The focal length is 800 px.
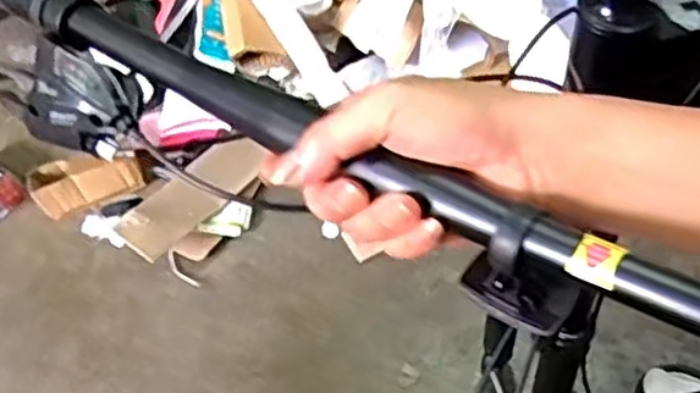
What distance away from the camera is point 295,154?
1.231ft

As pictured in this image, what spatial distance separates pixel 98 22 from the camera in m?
0.479

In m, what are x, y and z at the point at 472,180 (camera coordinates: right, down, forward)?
(0.057, -0.008, 0.364)

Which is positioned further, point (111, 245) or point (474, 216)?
point (111, 245)

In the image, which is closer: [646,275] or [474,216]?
[646,275]

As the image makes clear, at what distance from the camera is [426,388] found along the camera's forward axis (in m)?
0.965

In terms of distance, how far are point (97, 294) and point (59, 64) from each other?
711 millimetres

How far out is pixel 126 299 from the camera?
3.674ft

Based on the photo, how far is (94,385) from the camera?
105.1cm

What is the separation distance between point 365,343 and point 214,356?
0.618 feet

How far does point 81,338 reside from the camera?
1.095m

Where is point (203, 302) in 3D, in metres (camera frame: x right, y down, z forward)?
(-0.183, 0.138, 1.091)

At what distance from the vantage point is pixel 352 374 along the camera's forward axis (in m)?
0.993

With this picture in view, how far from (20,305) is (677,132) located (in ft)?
3.238

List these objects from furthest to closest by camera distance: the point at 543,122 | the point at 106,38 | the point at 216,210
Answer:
the point at 216,210, the point at 106,38, the point at 543,122

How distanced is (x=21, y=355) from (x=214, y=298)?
23.8 cm

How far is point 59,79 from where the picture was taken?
465mm

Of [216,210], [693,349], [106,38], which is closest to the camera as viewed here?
[106,38]

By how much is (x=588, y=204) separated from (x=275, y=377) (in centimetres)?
71.4

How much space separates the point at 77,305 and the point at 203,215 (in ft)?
0.653

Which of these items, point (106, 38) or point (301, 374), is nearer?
point (106, 38)

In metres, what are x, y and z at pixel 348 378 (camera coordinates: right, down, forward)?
(0.002, 0.223, 0.989)

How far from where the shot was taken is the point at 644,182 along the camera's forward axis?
0.349 m
